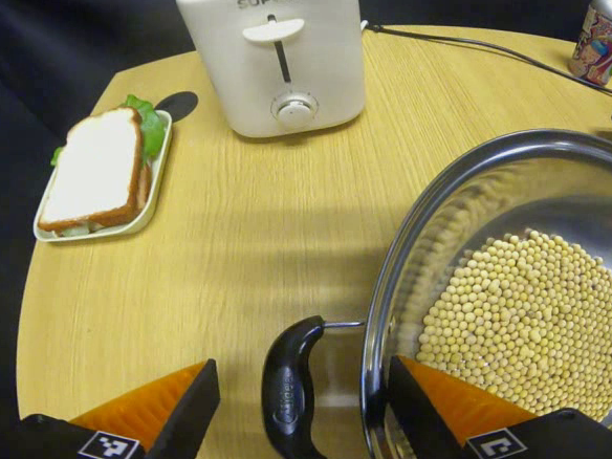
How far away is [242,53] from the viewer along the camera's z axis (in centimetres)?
18.9

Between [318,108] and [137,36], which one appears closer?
[318,108]

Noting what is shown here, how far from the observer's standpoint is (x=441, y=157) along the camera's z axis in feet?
0.812

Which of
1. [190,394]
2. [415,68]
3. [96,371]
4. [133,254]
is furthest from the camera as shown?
[415,68]

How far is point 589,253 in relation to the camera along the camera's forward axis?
0.180m

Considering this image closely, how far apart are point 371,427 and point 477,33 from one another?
51.2cm

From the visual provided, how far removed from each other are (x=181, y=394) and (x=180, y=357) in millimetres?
95

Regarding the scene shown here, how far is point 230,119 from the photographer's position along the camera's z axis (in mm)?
260

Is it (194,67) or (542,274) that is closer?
(542,274)

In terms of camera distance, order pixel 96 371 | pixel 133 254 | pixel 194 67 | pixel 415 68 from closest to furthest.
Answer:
pixel 96 371 → pixel 133 254 → pixel 415 68 → pixel 194 67

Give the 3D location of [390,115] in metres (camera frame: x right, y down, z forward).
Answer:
(0.075, -0.115, 0.278)

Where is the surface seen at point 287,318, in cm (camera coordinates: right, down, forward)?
(-1.1, 6.2, 20.1)

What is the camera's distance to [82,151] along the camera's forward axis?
25.3 cm

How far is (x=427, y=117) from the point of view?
0.271m

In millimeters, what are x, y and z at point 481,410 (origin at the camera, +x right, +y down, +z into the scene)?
(60, 71, 88)

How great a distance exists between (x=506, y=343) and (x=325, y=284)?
0.123 m

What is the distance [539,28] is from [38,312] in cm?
76.1

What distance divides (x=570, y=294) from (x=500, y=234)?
0.240 ft

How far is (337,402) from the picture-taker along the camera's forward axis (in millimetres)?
171

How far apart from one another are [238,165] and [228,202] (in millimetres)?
42

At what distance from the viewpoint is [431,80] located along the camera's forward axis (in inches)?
11.77

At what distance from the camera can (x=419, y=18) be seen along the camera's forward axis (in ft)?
1.186

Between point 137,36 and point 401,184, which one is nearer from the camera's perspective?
point 401,184
